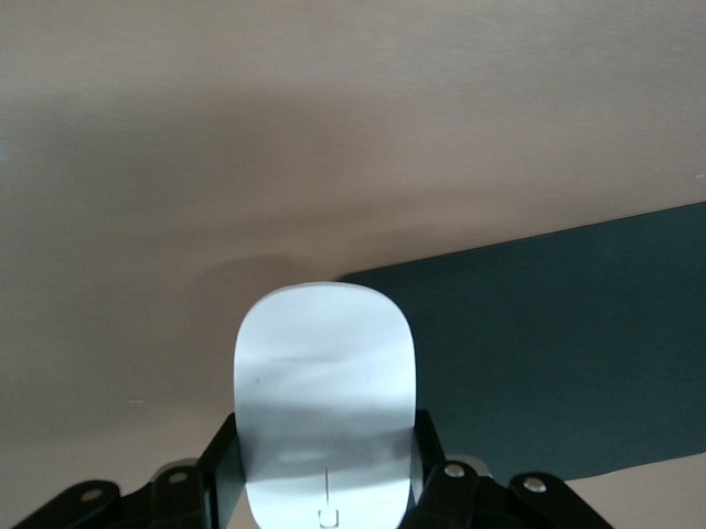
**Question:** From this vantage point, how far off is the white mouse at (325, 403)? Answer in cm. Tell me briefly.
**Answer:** In camera coordinates, the white mouse at (325, 403) has a depth of 14.4 cm.

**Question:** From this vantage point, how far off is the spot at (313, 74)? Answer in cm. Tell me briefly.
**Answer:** In camera coordinates, the spot at (313, 74) has a depth of 15.8 cm.

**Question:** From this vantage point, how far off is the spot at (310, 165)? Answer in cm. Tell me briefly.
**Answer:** In camera coordinates, the spot at (310, 165) has a depth of 17.1 cm.

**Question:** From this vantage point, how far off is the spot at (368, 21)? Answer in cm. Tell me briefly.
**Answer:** In camera coordinates, the spot at (368, 21) has a depth of 15.3 cm.

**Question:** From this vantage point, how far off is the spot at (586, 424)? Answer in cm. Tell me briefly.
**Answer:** In camera coordinates, the spot at (586, 424) has a depth of 23.9 cm.

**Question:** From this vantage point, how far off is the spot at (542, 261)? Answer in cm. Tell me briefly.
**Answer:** In camera coordinates, the spot at (542, 261) has a depth of 19.7 cm.

